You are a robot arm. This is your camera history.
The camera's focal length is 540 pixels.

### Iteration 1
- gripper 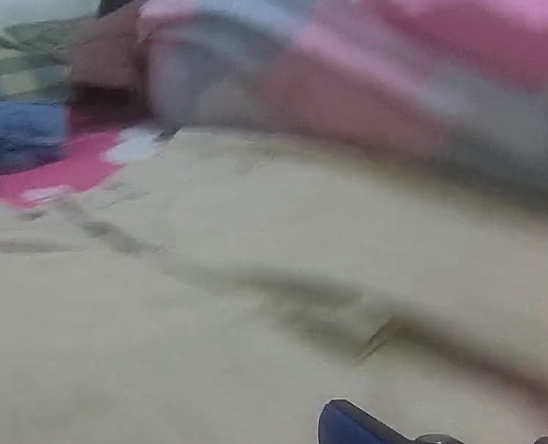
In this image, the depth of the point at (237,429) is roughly 22 centimetres.
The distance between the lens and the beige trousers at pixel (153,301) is 29 centimetres.
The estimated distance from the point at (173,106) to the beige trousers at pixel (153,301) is 39 centimetres.

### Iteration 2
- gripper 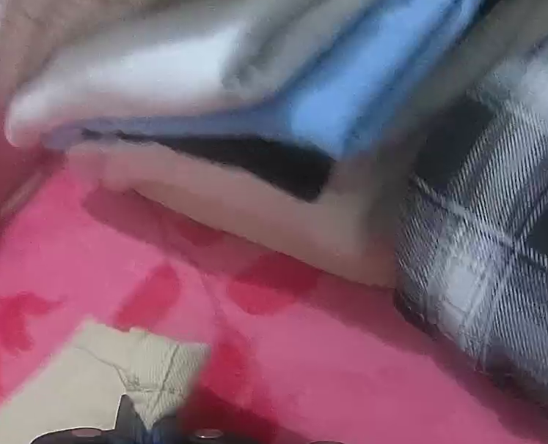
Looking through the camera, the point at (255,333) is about 23 centimetres away.
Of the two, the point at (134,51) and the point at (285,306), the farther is the point at (285,306).
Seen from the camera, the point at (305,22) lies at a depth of 14 centimetres.
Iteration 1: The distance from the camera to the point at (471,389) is 24 centimetres.

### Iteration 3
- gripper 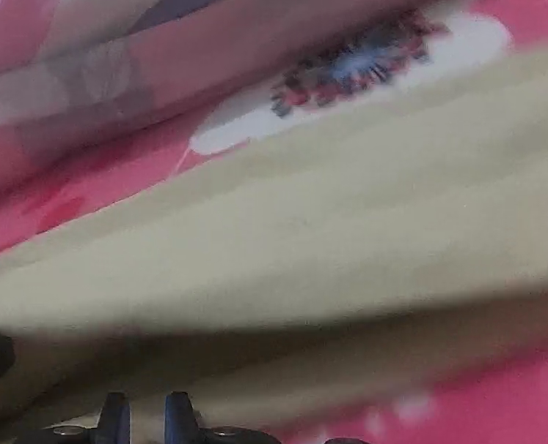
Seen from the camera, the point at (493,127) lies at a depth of 24 centimetres.
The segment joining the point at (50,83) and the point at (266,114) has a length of 19 centimetres.
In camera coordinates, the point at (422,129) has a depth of 26 centimetres.
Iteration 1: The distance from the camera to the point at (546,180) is 41 centimetres.
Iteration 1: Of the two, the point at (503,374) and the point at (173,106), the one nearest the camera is the point at (503,374).

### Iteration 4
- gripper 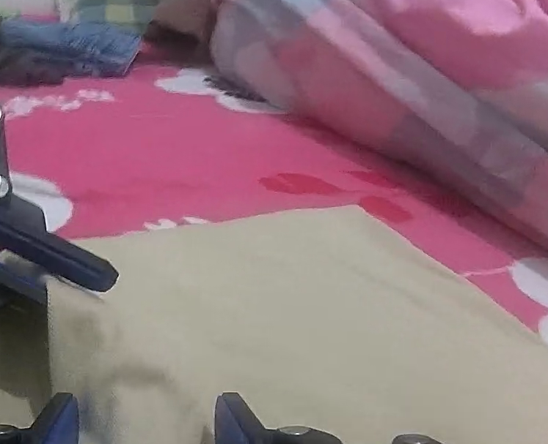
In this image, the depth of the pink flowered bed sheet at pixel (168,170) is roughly 47 centimetres.
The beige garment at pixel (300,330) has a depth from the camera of 22 centimetres.
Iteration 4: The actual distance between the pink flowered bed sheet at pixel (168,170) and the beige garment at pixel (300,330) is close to 29 centimetres.
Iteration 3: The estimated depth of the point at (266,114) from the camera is 40 centimetres.
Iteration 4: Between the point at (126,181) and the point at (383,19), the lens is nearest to the point at (126,181).
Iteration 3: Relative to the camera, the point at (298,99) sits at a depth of 39 centimetres.
